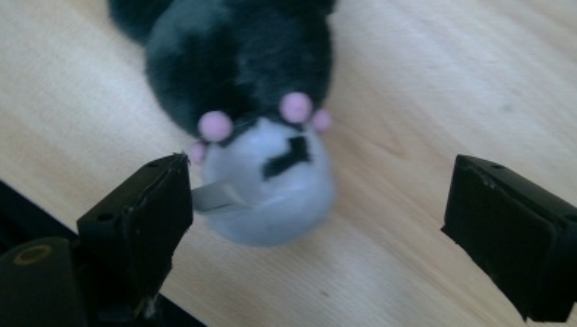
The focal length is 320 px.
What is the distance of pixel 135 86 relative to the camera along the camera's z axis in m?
0.155

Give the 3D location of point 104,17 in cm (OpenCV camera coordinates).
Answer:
(-8.7, -6.9, 15.1)

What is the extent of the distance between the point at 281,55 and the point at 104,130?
0.104 metres

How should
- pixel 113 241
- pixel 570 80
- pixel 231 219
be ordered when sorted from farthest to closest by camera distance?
pixel 570 80 → pixel 231 219 → pixel 113 241

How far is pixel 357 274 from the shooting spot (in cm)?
16.5

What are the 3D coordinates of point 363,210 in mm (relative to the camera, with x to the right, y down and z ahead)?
(37, 24, 160)

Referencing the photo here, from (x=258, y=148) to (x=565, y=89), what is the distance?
0.149 meters

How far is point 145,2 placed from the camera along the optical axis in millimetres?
115

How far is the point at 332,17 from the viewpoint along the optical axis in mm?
147

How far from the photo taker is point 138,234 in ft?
0.224

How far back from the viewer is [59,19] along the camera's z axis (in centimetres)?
15.2

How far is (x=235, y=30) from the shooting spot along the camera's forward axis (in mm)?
104

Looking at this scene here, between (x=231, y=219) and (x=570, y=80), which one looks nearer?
(x=231, y=219)

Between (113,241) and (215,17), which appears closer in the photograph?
(113,241)

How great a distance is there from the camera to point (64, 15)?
151 millimetres

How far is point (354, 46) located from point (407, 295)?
0.128 m

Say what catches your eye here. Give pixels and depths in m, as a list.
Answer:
- small plush toy (253,108): 0.109 m

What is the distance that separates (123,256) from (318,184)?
6.6cm
